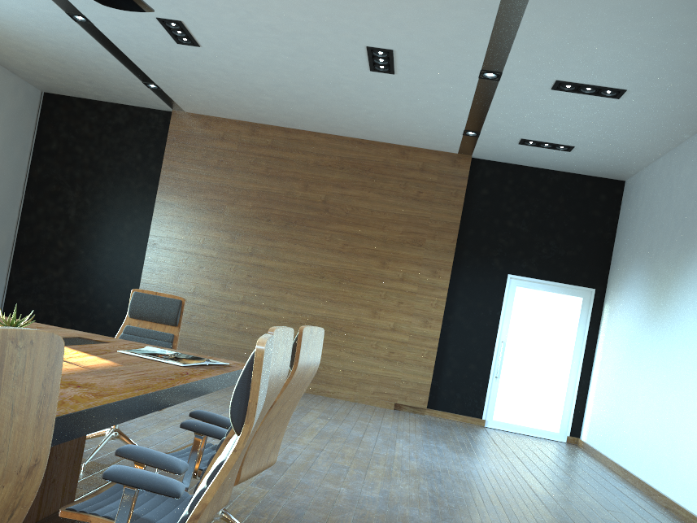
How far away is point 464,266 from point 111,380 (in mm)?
7976

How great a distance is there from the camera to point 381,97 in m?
8.35

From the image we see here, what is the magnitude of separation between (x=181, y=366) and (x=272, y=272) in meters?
6.80

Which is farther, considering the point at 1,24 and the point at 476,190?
the point at 476,190

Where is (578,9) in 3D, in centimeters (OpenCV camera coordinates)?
(169, -185, 545)

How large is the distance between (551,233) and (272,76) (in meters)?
4.51

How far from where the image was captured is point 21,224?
10.9m

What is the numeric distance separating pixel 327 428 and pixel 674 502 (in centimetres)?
330

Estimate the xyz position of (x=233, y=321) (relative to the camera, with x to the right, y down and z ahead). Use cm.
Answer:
(-166, 87, 1036)

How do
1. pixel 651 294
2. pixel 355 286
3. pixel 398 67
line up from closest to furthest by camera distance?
pixel 398 67 → pixel 651 294 → pixel 355 286

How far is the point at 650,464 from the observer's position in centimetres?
713

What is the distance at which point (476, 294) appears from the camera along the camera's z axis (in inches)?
402

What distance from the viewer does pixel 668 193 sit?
8207 mm

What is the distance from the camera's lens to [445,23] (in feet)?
20.0

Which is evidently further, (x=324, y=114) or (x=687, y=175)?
(x=324, y=114)

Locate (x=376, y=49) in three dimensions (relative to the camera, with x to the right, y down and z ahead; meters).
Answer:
(0.26, -1.99, 6.90)

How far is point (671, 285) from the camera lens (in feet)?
24.7

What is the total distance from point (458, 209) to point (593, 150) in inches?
78.8

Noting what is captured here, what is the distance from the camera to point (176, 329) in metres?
4.86

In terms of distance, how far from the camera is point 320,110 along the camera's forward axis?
9.33m

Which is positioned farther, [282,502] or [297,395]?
[282,502]

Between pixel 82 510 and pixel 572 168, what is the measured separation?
8940 millimetres

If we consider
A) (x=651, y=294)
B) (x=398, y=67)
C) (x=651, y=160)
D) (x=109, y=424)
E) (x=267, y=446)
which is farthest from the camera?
(x=651, y=160)
